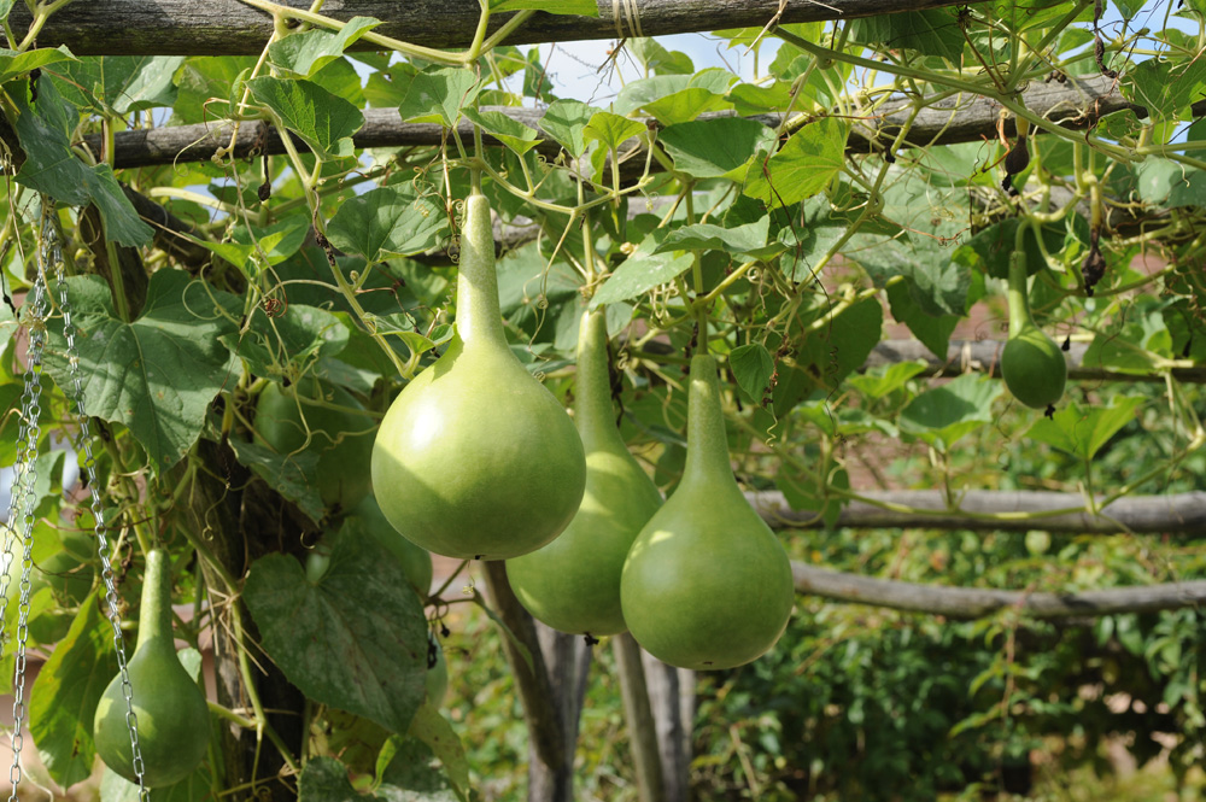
Question: The green leaf at (345, 630) to the large hanging gourd at (478, 435), how far?
A: 0.53 m
B: 0.34 m
Answer: A: 0.53 m

Question: Measure the width of the large hanging gourd at (478, 435) from the image.
A: 0.09 m
B: 0.16 m
Answer: B: 0.16 m

Question: How long do you think the large hanging gourd at (478, 435) is?
A: 0.62 m
B: 0.13 m
C: 0.06 m
D: 0.29 m
Answer: D: 0.29 m

Question: Give me the range from the camera to the large hanging gourd at (478, 435).
A: 1.19 m
B: 1.66 m
C: 3.26 m
D: 2.33 m
Answer: A: 1.19 m

Question: Quick check: width of the green leaf at (345, 630)?
A: 0.11 m
B: 0.17 m
Answer: B: 0.17 m

